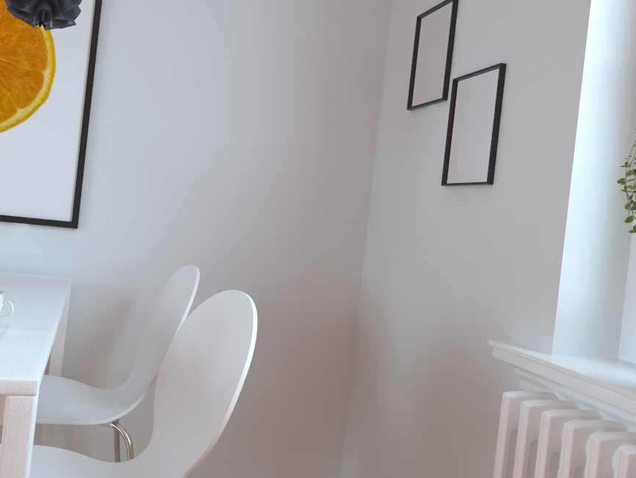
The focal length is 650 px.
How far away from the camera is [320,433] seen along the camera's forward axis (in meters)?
2.48

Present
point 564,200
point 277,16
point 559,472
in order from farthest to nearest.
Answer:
point 277,16, point 564,200, point 559,472

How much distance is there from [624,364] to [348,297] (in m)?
1.18

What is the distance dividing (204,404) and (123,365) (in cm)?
98

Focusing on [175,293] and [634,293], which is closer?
[634,293]

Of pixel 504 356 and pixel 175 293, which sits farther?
pixel 175 293

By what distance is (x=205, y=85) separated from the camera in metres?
2.26

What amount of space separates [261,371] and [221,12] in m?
1.30

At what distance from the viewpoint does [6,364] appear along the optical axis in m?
0.99

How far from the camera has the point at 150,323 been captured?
208cm

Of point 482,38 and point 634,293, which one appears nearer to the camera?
point 634,293

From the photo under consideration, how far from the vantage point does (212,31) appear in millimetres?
2257

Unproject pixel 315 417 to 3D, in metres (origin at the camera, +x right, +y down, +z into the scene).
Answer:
(-0.01, 0.67, 2.47)

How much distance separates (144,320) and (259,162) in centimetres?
69

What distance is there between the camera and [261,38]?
7.60 ft

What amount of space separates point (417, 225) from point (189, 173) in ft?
2.66

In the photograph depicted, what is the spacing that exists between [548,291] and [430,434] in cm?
65

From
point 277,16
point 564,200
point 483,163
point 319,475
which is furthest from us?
point 319,475

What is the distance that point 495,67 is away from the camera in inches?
68.8

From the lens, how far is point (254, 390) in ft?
7.83

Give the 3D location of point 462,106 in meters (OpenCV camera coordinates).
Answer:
(0.42, -0.39, 1.90)

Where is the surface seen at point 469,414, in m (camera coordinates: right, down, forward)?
(0.40, 0.46, 1.74)

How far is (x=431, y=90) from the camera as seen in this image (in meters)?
2.09
